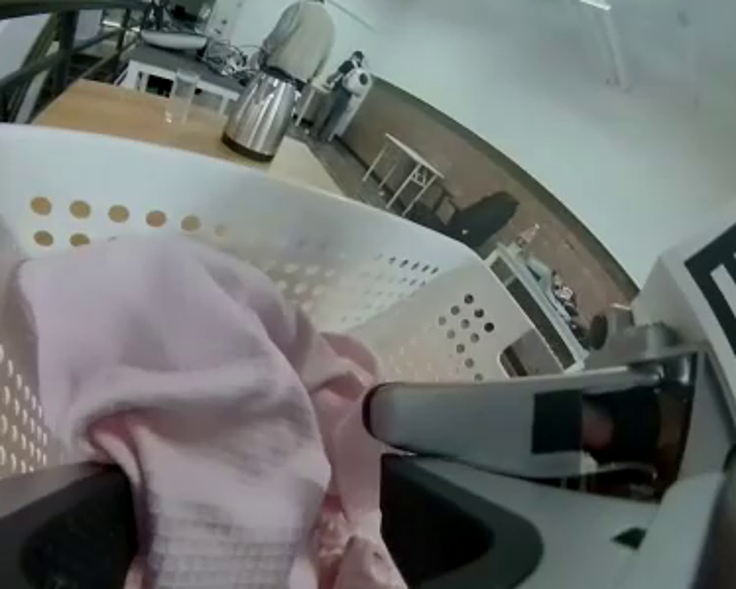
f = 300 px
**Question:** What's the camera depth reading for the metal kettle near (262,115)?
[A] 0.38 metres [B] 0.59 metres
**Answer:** [B]

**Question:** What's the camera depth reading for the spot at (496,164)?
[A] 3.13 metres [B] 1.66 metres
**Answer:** [A]

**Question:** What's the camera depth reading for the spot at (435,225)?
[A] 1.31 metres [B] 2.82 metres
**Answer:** [B]

